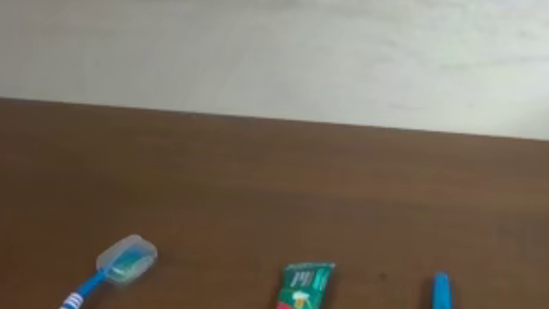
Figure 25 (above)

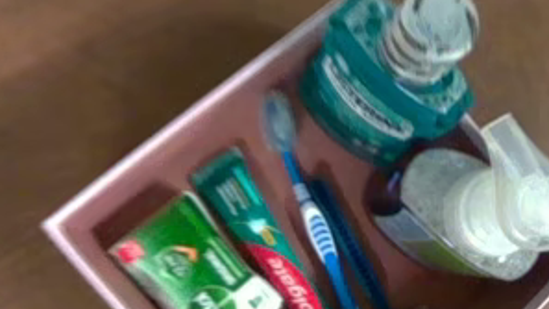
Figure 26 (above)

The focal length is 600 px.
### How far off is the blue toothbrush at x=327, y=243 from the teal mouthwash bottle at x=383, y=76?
roughly 0.145 metres

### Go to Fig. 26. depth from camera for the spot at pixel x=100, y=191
roughly 0.297 metres

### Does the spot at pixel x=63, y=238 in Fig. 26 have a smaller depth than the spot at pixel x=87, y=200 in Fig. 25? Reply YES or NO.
YES

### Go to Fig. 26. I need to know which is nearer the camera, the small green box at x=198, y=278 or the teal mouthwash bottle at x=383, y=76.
the teal mouthwash bottle

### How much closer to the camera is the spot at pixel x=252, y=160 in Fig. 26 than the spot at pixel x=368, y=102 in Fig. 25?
0.227 metres

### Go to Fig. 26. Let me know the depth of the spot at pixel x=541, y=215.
roughly 0.224 metres

